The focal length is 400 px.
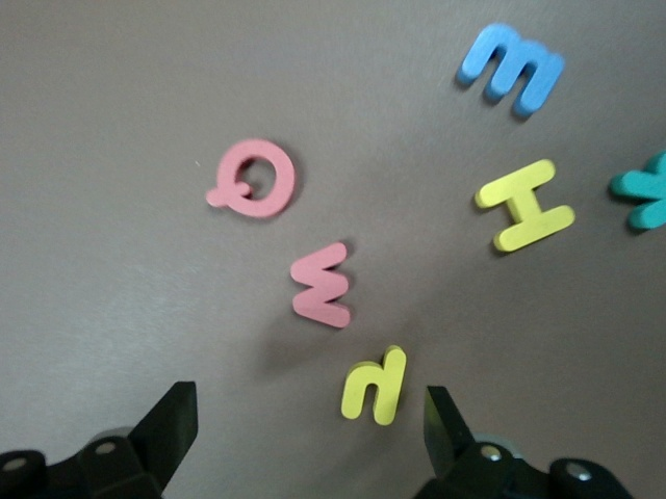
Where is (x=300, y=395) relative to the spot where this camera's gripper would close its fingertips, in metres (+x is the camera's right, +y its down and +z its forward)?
(-0.006, 0.001, 0.016)

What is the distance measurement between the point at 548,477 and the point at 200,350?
141 millimetres

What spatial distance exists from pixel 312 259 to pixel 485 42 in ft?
0.369

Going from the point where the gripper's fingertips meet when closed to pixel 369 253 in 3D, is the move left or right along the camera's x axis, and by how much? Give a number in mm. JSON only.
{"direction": "right", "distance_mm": 25}

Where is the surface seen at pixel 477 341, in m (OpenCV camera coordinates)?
(0.062, 0.038, 0.176)

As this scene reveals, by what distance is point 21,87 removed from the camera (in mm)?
178

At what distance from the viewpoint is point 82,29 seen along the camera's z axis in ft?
0.573

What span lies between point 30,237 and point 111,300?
4.7 centimetres

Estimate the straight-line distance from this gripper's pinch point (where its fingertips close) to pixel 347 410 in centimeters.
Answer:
1.9

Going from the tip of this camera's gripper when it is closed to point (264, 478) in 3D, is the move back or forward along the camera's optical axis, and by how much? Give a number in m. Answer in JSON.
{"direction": "forward", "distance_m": 0.019}

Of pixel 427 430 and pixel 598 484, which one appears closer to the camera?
pixel 598 484

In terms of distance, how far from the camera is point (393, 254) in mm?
175

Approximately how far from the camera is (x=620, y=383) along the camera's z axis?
0.571ft

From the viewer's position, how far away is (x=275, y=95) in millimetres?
173

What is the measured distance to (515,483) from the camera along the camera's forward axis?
99 millimetres

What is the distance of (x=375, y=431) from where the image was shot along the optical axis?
0.180 metres

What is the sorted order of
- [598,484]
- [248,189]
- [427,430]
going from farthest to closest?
1. [248,189]
2. [427,430]
3. [598,484]

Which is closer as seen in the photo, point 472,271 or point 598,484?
point 598,484

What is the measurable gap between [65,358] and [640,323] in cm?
25.7

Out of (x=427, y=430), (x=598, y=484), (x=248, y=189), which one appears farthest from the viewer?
(x=248, y=189)

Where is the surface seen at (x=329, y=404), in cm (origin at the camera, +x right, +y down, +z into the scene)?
(-0.3, 6.8, 18.0)

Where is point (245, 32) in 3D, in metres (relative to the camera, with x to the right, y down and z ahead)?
(-0.039, -0.095, 0.172)

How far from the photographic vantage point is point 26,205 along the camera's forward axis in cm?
18.1

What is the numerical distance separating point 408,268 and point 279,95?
0.306 feet

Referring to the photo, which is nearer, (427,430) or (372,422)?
(427,430)

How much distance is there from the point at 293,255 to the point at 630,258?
5.67 inches

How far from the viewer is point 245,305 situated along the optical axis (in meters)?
0.179
